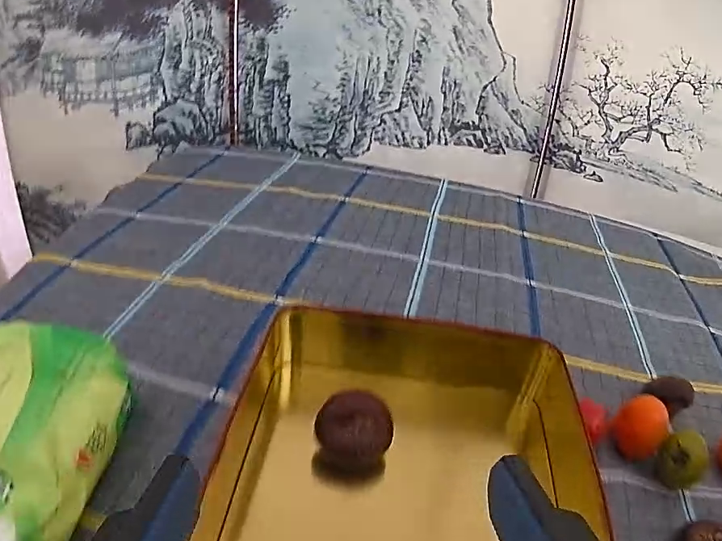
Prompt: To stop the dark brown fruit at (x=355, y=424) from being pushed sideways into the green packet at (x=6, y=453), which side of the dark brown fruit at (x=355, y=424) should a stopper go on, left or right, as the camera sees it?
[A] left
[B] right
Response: A

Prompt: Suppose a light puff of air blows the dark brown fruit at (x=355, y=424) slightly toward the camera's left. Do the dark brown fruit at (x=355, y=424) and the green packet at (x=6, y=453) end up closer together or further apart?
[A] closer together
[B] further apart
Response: A

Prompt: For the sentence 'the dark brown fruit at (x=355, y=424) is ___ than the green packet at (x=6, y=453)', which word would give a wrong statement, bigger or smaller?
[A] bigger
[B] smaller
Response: A

